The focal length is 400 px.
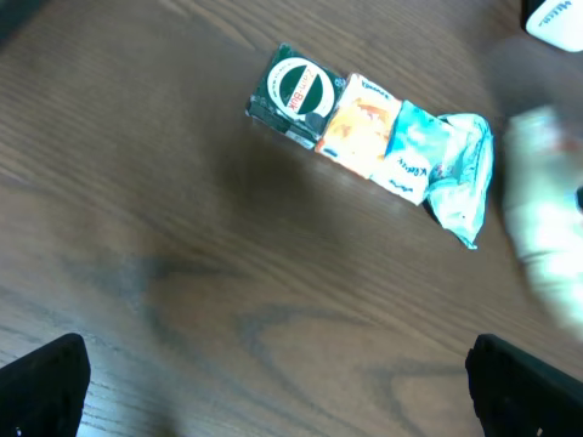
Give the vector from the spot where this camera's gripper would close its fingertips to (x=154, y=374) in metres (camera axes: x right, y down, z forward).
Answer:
(-0.083, 0.066, 0.153)

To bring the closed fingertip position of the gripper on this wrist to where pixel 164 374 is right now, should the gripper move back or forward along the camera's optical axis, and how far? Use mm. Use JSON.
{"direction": "forward", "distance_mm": 155}

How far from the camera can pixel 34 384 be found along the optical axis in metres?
0.076

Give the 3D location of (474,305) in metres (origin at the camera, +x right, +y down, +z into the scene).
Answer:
(0.155, 0.074, 0.341)

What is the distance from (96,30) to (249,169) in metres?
0.156

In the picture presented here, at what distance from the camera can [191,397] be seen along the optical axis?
0.826 feet

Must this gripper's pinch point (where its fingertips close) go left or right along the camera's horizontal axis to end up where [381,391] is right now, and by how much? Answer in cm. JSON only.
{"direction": "right", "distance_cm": 7.2}

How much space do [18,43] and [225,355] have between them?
263 mm

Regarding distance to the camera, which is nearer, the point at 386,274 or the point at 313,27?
the point at 386,274

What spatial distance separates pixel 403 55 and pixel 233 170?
214 mm

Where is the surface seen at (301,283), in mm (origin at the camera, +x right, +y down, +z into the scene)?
(7, 49, 296)

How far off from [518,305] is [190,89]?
0.335m

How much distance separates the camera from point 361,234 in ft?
1.057

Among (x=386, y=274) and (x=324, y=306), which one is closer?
(x=324, y=306)

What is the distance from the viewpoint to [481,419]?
0.293 ft

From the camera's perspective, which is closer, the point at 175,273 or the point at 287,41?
the point at 175,273

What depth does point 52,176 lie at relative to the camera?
0.838ft

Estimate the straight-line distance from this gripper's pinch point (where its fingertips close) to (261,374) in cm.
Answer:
19.0

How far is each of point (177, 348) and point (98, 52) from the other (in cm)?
22.3

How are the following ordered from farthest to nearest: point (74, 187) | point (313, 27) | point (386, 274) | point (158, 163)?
point (313, 27)
point (386, 274)
point (158, 163)
point (74, 187)

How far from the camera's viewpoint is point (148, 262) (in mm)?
263

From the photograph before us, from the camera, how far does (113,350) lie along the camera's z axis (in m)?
0.243

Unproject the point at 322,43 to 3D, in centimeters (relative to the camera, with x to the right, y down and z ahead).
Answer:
(2.8, -15.8, 35.6)

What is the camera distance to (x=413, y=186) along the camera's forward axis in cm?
32.4

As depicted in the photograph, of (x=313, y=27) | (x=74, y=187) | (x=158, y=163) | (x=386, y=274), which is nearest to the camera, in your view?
(x=74, y=187)

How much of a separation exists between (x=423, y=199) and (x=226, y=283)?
0.174m

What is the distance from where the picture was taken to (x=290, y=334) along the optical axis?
0.283 metres
